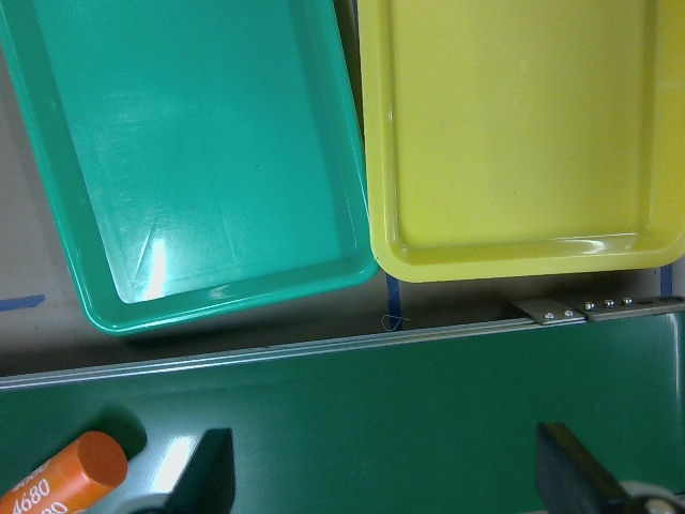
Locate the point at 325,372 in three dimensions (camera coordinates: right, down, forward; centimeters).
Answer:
(-1.4, 8.5, 36.8)

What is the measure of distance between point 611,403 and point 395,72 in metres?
0.303

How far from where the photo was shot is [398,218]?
415mm

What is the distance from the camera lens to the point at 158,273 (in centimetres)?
42.3

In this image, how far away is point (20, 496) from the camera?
36.2cm

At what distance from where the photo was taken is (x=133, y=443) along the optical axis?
14.82 inches

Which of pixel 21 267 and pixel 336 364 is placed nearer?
pixel 336 364

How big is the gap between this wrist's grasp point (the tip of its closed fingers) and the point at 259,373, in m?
0.222

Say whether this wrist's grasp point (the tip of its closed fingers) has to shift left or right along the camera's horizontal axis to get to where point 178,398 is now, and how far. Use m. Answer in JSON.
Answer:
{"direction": "left", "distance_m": 0.136}

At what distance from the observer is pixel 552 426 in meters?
0.139

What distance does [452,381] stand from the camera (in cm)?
37.0

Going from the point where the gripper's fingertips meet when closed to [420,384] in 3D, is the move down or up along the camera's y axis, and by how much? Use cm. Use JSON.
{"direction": "down", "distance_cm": 3.7}

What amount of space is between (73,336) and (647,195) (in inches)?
19.84

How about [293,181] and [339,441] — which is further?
[293,181]

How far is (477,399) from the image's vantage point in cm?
37.2

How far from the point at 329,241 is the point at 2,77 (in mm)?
293

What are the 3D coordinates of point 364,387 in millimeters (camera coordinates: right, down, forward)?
(15, 97, 370)

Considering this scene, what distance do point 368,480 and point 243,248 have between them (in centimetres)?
20.9

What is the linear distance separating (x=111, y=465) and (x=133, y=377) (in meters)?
0.065

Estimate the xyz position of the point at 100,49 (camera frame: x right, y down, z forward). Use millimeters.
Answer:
(-193, -163, 391)

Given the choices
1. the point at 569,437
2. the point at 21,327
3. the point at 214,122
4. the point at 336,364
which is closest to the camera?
the point at 569,437

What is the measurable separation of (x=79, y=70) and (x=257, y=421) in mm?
308

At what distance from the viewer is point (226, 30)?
15.34 inches

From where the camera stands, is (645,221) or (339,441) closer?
(339,441)

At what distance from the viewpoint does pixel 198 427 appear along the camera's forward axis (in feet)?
1.230

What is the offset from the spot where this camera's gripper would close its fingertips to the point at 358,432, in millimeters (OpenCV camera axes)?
(-2, 74, 215)

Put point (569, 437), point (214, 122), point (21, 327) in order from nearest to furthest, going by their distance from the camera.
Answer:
point (569, 437) < point (214, 122) < point (21, 327)
